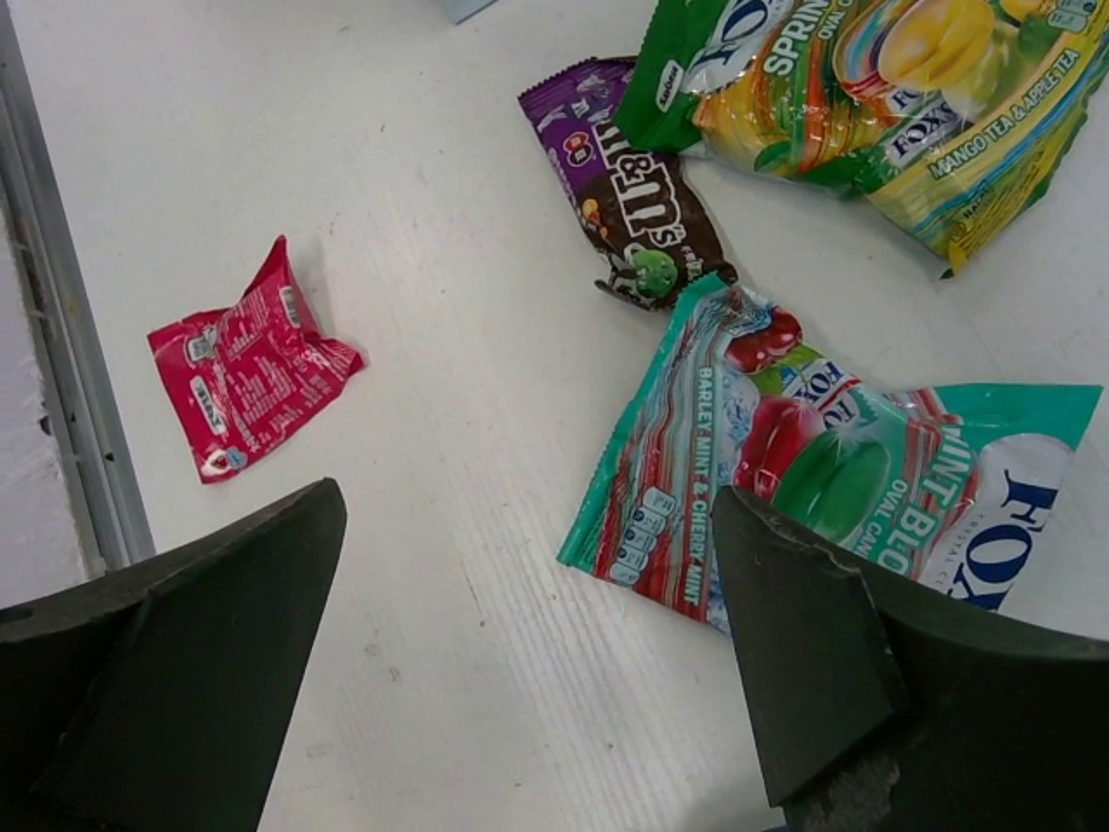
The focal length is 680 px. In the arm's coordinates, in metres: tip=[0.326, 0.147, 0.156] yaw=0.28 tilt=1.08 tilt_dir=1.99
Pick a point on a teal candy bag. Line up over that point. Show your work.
Teal candy bag: pixel (780, 468)
Where the gripper would land: (615, 521)
Offset right in the picture ~ 0.062 m
Offset up in the picture ~ 0.019 m
Picture right, in the arm's axes = (cos(yaw), sin(yaw)) = (cos(0.28), sin(0.28)) = (0.961, 0.276)
Picture up, in the arm's axes = (-sin(yaw), cos(yaw)) = (-0.276, 0.961)
Move = offset right * picture right + offset up * picture up = 0.062 * (0.961, 0.276) + 0.019 * (-0.276, 0.961) = (0.054, 0.035) m
Target = tip + move = (0.326, 0.147) + (0.054, 0.035) = (0.380, 0.182) m
Distance to move = sqrt(0.054**2 + 0.035**2) = 0.064 m
Already lined up (within 0.02 m)? 0.064 >= 0.02, so no
